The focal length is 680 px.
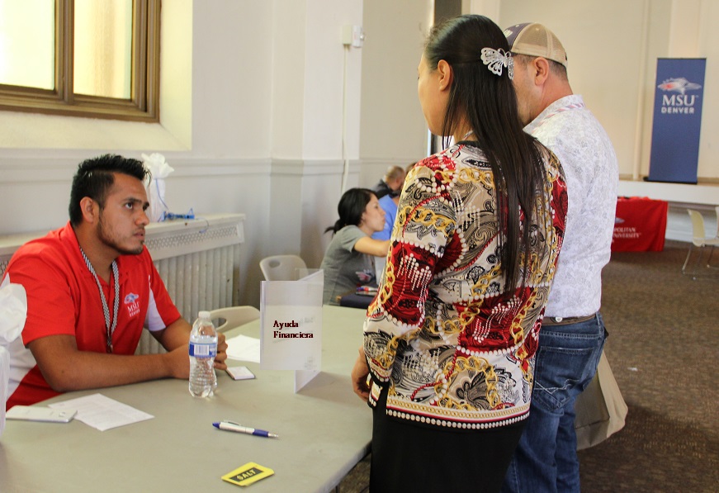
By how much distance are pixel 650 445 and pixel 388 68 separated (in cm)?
489

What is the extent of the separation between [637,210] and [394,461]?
9.04 meters

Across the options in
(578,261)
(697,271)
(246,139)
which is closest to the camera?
(578,261)

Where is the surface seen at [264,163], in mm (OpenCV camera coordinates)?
(-618, -543, 4449)

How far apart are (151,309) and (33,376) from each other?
0.45m

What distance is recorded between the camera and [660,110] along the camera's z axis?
10.7 meters

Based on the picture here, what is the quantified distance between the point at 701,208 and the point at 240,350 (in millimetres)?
9977

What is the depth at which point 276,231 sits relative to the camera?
15.0 ft

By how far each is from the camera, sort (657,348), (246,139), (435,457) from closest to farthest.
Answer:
1. (435,457)
2. (246,139)
3. (657,348)

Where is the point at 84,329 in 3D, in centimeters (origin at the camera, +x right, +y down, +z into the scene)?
(-81, 25, 201)

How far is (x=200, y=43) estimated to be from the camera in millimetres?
3783

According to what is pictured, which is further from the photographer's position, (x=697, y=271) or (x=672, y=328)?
(x=697, y=271)

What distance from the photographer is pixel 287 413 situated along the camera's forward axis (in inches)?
66.9

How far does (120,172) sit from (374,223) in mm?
2167

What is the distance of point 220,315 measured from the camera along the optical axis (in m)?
2.66

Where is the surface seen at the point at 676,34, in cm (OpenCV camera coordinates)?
(515, -344, 1109)

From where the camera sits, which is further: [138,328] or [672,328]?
[672,328]

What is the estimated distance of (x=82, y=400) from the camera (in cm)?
171

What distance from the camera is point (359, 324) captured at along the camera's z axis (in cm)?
265

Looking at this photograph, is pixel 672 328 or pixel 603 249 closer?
pixel 603 249

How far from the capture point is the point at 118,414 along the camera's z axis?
1634 millimetres

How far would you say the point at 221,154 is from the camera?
4.08 metres

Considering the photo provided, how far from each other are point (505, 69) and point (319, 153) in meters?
3.26
